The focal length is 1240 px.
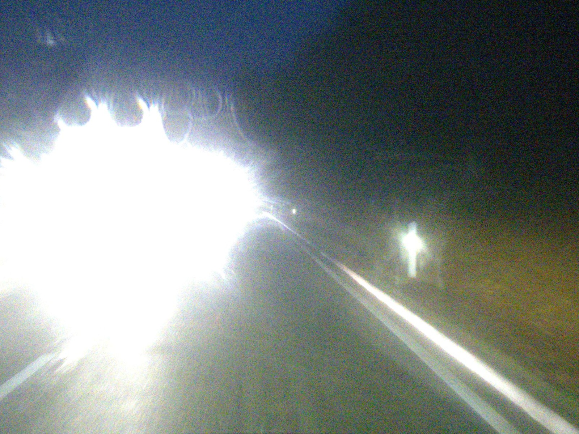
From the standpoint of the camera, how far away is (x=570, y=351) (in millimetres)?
11432

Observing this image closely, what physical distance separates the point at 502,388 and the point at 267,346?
11.5ft

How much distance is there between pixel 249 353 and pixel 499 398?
10.6ft

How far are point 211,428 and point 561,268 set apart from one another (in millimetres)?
7450

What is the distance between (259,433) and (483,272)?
10.9m

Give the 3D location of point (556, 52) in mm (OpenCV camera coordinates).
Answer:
(6243, -3830, 29132)

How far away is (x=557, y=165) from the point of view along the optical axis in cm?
2736

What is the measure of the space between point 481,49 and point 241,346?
27.4 meters

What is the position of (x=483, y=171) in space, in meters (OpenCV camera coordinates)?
(5.54, -1.29, 35.60)

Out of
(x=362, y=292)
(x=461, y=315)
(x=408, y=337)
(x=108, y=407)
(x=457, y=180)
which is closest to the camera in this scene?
(x=108, y=407)

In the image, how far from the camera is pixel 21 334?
1315cm

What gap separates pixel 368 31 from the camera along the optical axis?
41298 millimetres

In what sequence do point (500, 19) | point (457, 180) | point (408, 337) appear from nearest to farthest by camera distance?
point (408, 337) → point (500, 19) → point (457, 180)

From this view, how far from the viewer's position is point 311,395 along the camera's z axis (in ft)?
31.7

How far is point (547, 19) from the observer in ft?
94.2

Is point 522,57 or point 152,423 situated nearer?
point 152,423

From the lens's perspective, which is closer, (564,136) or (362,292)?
(362,292)

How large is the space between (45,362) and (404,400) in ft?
11.9

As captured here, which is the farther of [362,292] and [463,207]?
[463,207]

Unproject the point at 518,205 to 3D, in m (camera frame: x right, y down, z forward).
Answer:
(4.31, -0.21, 23.43)

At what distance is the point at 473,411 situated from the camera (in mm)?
9146

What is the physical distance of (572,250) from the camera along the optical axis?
15.2m

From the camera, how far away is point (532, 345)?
1222 cm
